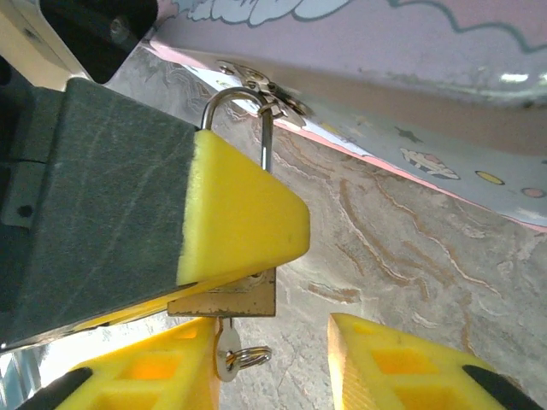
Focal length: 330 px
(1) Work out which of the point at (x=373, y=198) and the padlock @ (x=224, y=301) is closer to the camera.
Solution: The padlock @ (x=224, y=301) is in front.
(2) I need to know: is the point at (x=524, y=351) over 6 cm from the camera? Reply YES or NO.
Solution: YES
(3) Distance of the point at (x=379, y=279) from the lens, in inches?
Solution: It's 5 in away.
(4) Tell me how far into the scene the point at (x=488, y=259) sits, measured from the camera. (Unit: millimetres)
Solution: Roughly 112 mm.
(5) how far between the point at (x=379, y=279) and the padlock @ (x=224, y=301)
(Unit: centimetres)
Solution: roughly 7 cm
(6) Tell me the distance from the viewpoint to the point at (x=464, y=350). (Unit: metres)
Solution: Estimated at 0.11 m.
